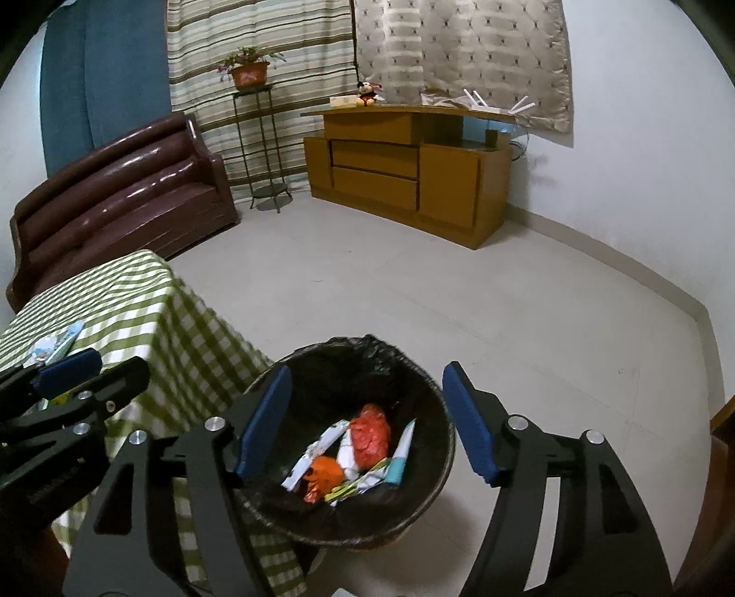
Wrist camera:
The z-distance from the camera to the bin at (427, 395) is 0.26 metres.
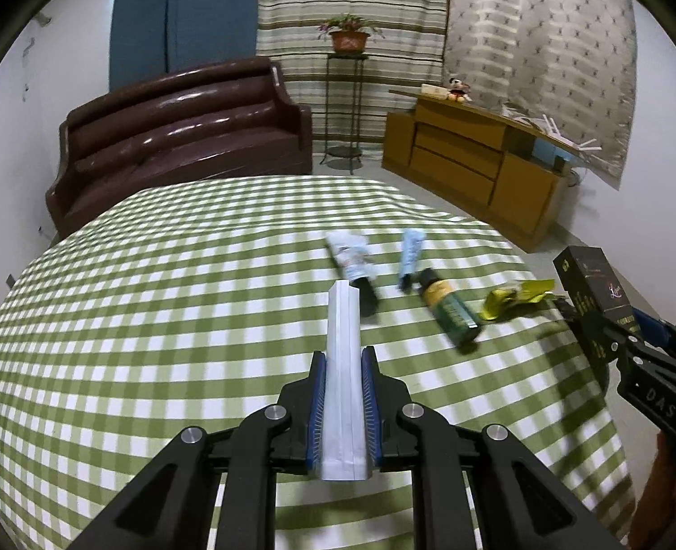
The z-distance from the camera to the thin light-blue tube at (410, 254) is 0.24 metres.
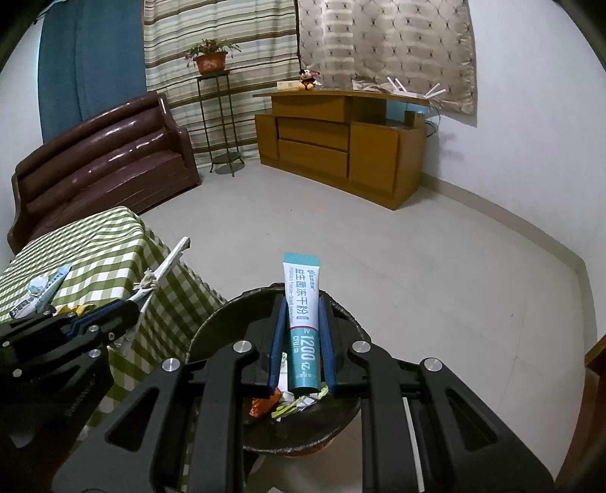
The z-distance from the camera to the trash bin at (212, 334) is 0.28 metres.
